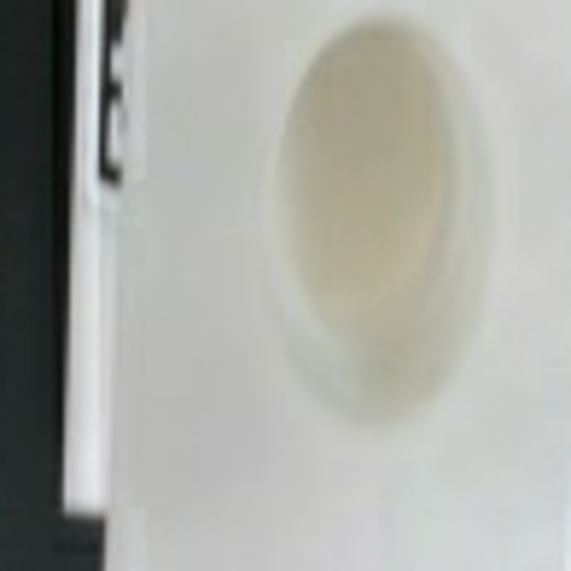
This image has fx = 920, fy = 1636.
in the picture how much farther away the spot at pixel <20, 509> is than the spot at pixel <568, 445>
a: 2.6 inches
b: 1.8 inches
c: 1.3 inches
=> a: 2.6 inches
How far is it from the spot at pixel <201, 20> over to the spot at pixel <171, 474>?
a: 3.3 inches
b: 1.1 inches
c: 1.9 inches
=> b: 1.1 inches
How far does the camera sit from the spot at pixel <189, 107>?
a: 3.8 inches
b: 0.9 inches
c: 1.5 inches
d: 2.4 inches
=> a: 3.8 inches
Find the distance between the spot at pixel <20, 509> and the spot at pixel <451, 498>.
a: 3.7 inches
b: 6.5 inches
c: 2.1 inches
d: 1.2 inches
=> a: 3.7 inches
How far does the camera sit from the spot at pixel <171, 474>?
a: 5.9 inches
b: 4.0 inches
=> b: 4.0 inches
Determine whether the spot at pixel <201, 20> is located at a distance greater than 2.1 inches from the camera.
a: Yes
b: No
=> a: Yes
what is distance of the spot at pixel <451, 498> to the camera
a: 4.1 inches
b: 8.6 inches
=> a: 4.1 inches
Using depth, how far is the spot at pixel <189, 107> from the spot at pixel <568, 445>?
a: 0.9 inches
b: 1.8 inches
=> b: 1.8 inches
